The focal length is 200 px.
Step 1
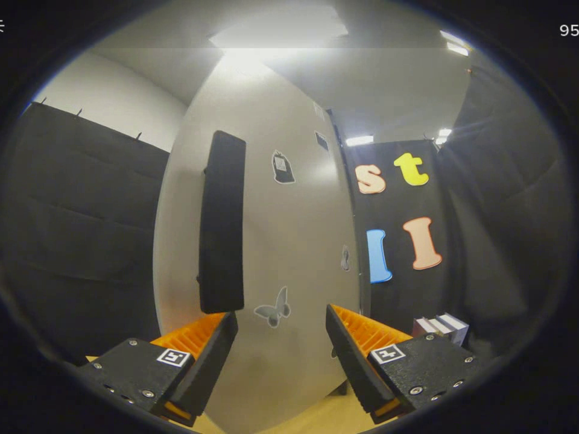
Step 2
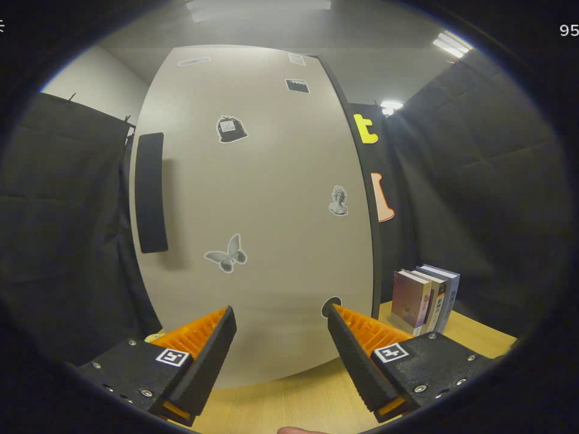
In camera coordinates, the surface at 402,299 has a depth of 19.4 inches.
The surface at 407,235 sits 39.3 inches from the camera.
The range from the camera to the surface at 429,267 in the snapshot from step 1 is 32.2 inches.
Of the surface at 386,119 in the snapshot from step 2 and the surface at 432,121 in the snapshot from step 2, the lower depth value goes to the surface at 432,121 in the snapshot from step 2.
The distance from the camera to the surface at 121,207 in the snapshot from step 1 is 32.2 inches.
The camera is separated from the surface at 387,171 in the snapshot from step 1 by 45.5 inches.
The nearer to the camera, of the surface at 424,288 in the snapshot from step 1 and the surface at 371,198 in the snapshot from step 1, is the surface at 424,288 in the snapshot from step 1.
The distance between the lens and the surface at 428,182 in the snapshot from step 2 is 39.1 inches.
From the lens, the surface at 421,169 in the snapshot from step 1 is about 42.1 inches away.
